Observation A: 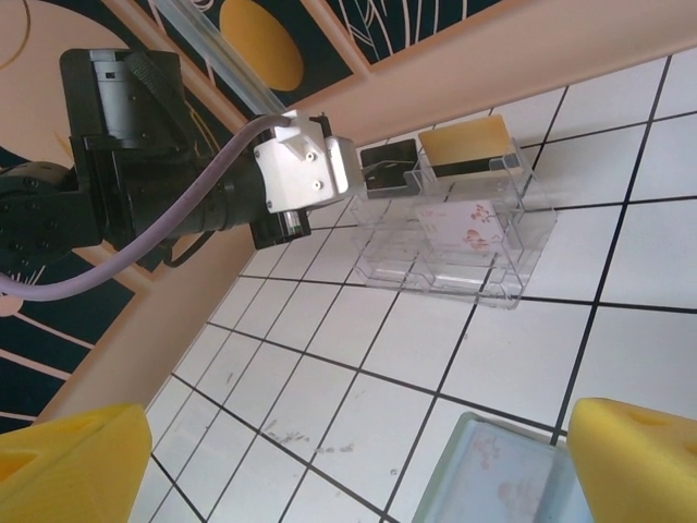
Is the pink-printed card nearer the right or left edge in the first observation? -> right
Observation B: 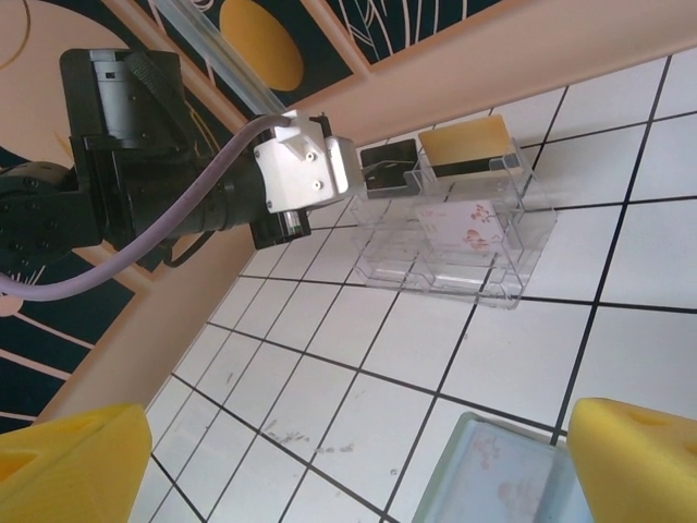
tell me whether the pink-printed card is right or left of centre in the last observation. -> right
